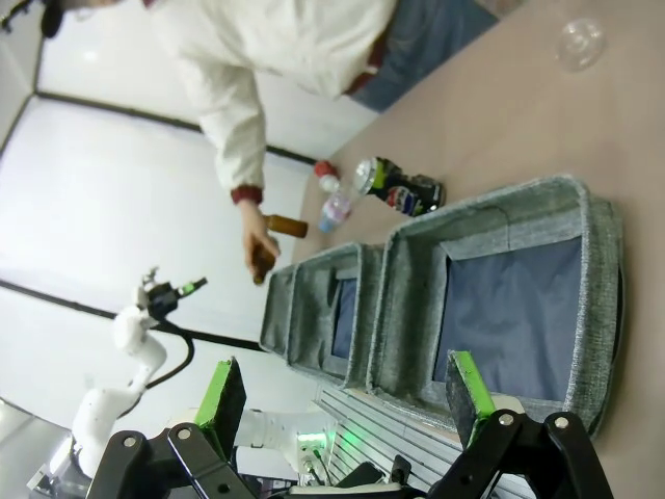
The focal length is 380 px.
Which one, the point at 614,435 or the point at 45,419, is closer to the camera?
the point at 614,435

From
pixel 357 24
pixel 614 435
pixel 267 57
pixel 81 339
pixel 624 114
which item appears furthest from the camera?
pixel 81 339

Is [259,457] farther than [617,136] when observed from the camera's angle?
Yes

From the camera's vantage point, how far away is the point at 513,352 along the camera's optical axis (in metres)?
0.351

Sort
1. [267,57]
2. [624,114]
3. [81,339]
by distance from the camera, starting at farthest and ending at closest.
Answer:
[81,339], [267,57], [624,114]

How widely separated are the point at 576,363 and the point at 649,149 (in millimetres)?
208

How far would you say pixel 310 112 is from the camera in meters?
1.739

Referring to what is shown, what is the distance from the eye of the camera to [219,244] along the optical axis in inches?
63.00

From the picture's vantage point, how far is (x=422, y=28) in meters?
0.593

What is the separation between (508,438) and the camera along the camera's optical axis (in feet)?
0.273

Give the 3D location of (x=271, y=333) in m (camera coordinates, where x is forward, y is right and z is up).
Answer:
(1.049, -0.187, -0.215)

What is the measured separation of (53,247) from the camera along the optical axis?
127.2 centimetres

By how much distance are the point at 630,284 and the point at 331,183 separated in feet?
2.598

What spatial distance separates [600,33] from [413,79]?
0.455 m

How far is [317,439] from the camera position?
0.964 metres

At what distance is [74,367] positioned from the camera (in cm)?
131.2

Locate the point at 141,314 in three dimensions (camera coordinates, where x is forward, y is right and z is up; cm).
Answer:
(100.4, -57.7, -16.8)

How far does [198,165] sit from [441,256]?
4.890 feet

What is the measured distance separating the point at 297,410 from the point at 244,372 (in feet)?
1.006

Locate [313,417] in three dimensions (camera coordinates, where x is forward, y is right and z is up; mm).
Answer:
(1019, -69, -460)

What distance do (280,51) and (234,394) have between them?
704 mm

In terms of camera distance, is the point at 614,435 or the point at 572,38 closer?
the point at 614,435

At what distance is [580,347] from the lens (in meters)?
0.214
